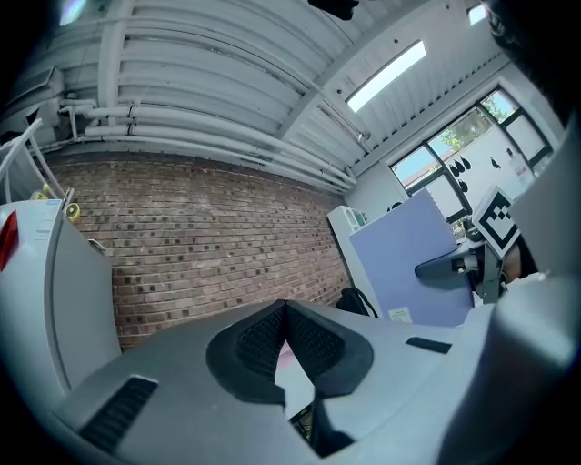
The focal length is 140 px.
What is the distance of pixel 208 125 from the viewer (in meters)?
0.897

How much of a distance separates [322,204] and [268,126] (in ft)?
4.656

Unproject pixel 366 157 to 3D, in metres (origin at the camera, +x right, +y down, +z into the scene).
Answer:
(1.654, -1.611, 2.534)

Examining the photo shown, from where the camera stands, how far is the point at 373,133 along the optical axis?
1970mm

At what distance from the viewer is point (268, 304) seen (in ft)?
0.316

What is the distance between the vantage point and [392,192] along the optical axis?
2.275m

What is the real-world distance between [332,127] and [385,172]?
4.885 ft

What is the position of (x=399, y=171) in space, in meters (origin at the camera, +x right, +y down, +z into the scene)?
(2.350, -1.307, 2.360)

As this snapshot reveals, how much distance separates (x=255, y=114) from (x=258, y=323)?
1.900 m

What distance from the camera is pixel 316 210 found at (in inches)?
80.11

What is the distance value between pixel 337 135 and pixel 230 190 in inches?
75.08

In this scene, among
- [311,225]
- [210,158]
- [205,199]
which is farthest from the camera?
[311,225]

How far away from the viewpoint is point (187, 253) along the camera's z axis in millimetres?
807

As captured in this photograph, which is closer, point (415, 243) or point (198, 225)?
point (415, 243)

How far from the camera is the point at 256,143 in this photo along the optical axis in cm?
140.9

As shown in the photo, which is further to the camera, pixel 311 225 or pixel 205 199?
pixel 311 225

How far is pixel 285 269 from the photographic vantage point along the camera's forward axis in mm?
1247

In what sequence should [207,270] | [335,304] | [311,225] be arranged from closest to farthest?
[207,270]
[335,304]
[311,225]

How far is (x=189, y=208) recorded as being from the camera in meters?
0.933

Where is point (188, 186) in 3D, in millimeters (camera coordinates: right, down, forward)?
(-883, -402, 995)

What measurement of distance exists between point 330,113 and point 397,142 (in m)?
1.658

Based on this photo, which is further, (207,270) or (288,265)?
(288,265)

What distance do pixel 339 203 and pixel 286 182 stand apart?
1362mm
